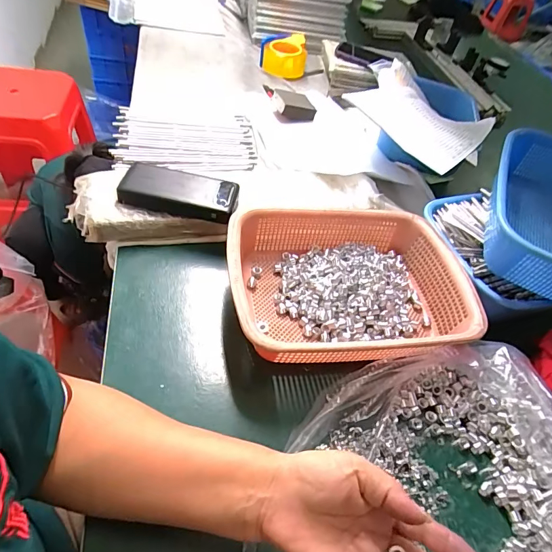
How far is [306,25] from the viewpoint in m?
1.039

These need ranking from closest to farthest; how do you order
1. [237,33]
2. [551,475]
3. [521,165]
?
[551,475], [521,165], [237,33]

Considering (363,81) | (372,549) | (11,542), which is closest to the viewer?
(11,542)

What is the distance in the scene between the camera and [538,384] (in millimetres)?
442

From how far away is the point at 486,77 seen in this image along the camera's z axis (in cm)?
100.7

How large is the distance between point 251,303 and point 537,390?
1.135 ft

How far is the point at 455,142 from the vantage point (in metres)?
0.735

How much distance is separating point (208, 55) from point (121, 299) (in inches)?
27.67

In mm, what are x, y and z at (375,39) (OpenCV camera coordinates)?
(312, -742, 1222)

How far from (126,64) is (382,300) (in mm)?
1592

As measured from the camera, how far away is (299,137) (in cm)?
82.9

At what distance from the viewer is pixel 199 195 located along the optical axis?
0.519m

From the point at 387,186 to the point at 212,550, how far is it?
59.4cm

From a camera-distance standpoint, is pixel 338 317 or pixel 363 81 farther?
pixel 363 81

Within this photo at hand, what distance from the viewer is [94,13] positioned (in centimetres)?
146.2

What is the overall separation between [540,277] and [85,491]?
0.512 m

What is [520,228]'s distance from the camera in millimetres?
521

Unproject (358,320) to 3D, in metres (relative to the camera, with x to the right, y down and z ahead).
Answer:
(0.103, 0.056, 0.486)

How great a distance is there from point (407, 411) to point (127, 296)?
35.3cm

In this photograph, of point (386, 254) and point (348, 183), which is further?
point (348, 183)

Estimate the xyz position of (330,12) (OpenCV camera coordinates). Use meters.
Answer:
(0.147, -0.708, 1.046)

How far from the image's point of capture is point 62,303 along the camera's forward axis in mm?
1148

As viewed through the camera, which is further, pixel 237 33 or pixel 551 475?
pixel 237 33
